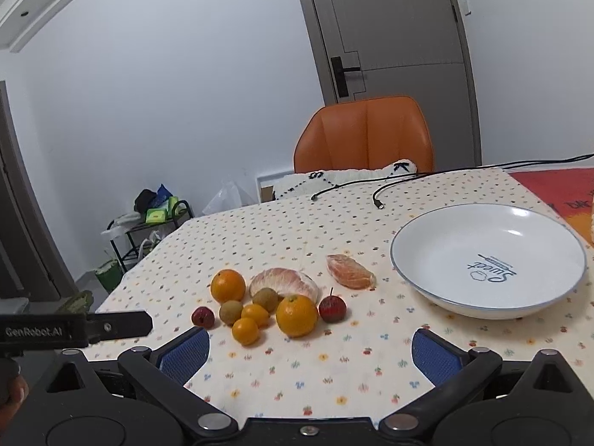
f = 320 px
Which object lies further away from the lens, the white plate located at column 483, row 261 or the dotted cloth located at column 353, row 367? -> the white plate
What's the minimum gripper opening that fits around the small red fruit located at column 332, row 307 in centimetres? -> 2.5 centimetres
